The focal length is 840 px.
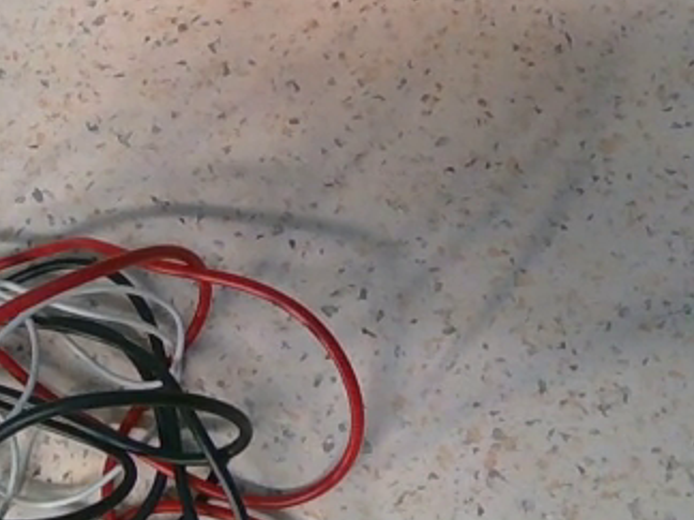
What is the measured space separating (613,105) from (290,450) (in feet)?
0.401

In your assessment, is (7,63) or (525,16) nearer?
(525,16)

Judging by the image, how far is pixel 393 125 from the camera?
229 mm

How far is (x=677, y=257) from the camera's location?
208 mm

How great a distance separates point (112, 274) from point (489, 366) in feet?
0.344

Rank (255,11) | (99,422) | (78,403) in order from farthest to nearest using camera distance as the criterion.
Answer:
1. (255,11)
2. (99,422)
3. (78,403)

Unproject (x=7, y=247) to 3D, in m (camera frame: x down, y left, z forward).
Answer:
(-0.004, 0.102, 0.248)

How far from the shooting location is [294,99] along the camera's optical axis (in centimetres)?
23.7

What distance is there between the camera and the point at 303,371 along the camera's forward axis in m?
0.223

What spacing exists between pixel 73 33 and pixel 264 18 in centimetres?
6.3

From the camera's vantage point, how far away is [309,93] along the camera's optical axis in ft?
0.774

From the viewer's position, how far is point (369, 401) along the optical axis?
0.715 ft

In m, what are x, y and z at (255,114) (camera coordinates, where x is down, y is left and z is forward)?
(-0.042, 0.026, 0.238)

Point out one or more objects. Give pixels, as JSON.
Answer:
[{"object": "cables", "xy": [33, 469]}]

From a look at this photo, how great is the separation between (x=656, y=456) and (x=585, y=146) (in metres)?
0.078

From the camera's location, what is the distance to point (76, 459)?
0.761ft

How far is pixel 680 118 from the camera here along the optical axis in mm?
214

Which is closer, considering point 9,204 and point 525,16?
point 525,16
